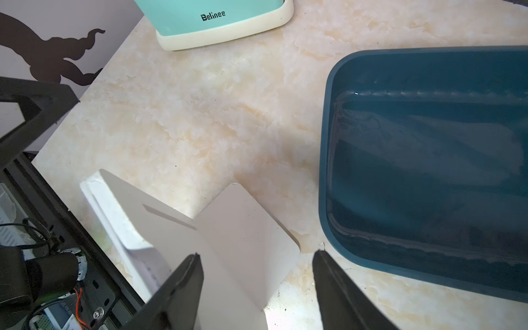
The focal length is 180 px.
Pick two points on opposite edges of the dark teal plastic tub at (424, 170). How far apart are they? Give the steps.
Actual size ≈ 25.1 cm
Edge pixels: (423, 48), (423, 280)
Size in the image = 280 - 48 = 232 px
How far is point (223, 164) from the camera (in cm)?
32.5
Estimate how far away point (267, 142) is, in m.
0.32
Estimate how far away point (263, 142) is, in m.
0.32
